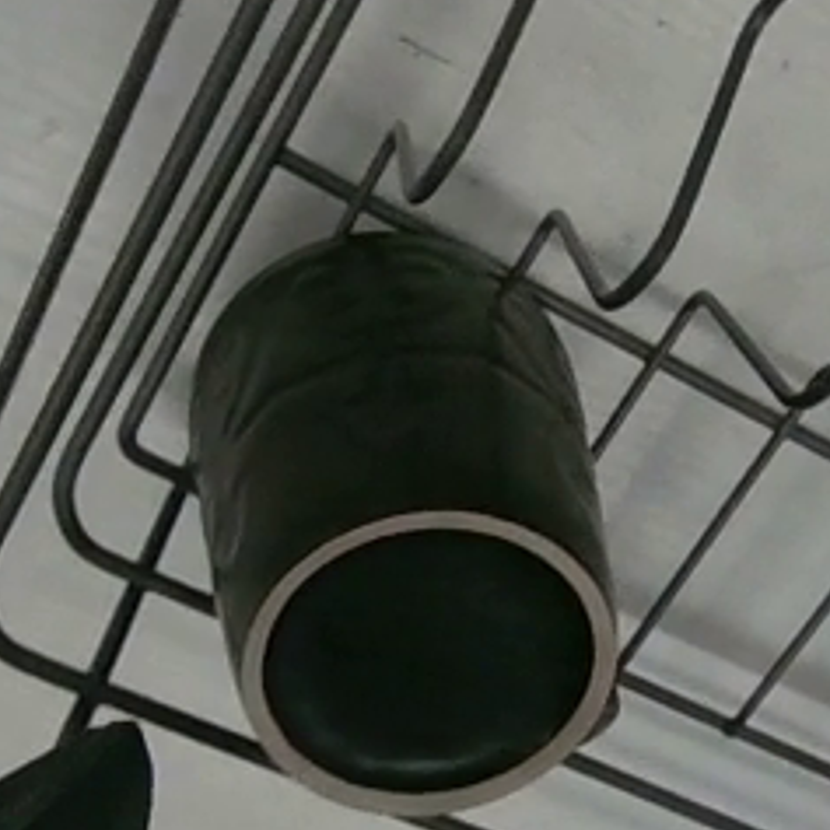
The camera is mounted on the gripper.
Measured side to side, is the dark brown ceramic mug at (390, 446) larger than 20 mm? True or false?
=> true
